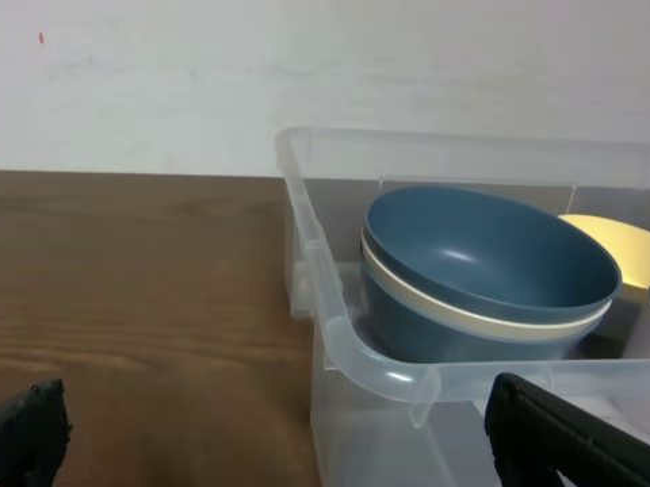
Is the yellow bowl @ (639,249) found on the right side of the jaws from the camera's view?
yep
Would the blue bowl @ (489,254) remain out ahead of the end effector after it moves 50 cm forward?
nope
Along the direction of approach, how far does the yellow bowl @ (639,249) lie ahead of the tips (centimeters)?
about 27 cm
What lateral correction lines the TCP up with the blue bowl @ (489,254) (centimeters)?
19 cm right
